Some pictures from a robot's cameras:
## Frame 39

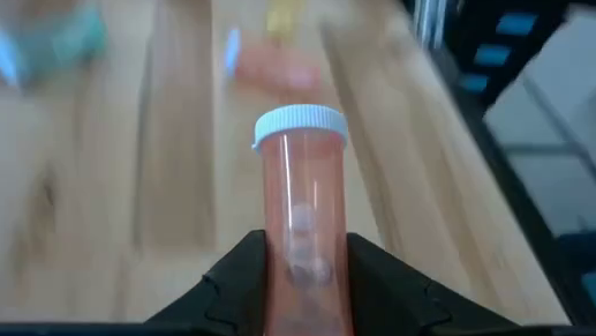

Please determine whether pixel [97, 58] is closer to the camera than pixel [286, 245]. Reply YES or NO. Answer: NO.
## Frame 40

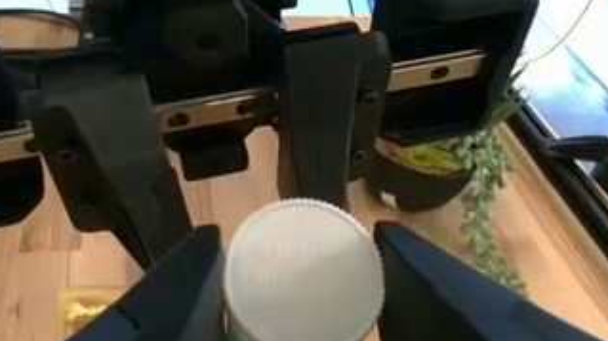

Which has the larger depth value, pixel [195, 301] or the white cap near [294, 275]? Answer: The white cap near [294, 275].
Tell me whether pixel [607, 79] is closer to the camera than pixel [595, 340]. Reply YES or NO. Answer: NO.
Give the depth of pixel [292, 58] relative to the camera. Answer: About 174mm.
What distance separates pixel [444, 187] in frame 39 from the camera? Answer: About 232mm.
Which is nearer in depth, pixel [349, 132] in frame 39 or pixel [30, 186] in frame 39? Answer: Pixel [30, 186] in frame 39.
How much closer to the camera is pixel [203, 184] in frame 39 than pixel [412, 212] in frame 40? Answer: 327mm.
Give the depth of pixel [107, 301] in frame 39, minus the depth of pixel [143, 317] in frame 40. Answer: 78mm.
